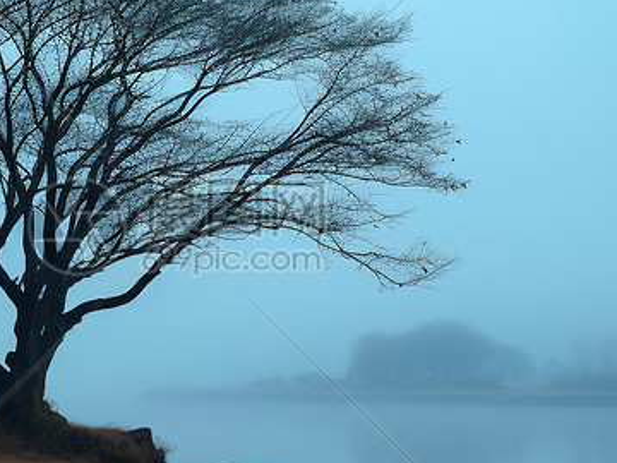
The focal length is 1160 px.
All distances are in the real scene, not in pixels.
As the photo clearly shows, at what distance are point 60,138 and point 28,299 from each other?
2629 millimetres

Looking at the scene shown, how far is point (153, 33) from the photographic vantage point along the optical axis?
1755cm

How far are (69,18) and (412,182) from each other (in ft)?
20.7

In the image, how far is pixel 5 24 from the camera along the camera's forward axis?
56.3 ft

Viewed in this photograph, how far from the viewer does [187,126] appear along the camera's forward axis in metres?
19.8

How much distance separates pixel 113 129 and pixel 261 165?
251 centimetres

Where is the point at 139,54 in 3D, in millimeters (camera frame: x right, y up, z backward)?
(-2604, 2747, -17762)

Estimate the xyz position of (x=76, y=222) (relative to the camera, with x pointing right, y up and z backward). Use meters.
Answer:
(-3.78, 0.16, -18.64)

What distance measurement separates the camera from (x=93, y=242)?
19.4 metres

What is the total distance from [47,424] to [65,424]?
34 cm

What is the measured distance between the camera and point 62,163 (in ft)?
63.8

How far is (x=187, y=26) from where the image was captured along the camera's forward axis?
58.2ft

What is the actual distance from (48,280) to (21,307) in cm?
62

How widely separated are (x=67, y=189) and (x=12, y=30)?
8.76 feet

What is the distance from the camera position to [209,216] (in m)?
18.7

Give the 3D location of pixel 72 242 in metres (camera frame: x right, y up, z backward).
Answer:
(-3.79, -0.18, -18.44)

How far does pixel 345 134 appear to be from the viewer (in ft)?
62.3

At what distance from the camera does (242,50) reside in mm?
18177
